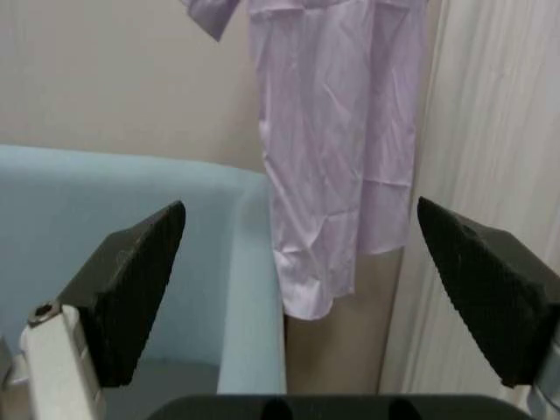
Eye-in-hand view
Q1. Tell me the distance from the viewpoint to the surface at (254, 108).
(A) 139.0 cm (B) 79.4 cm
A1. (B)

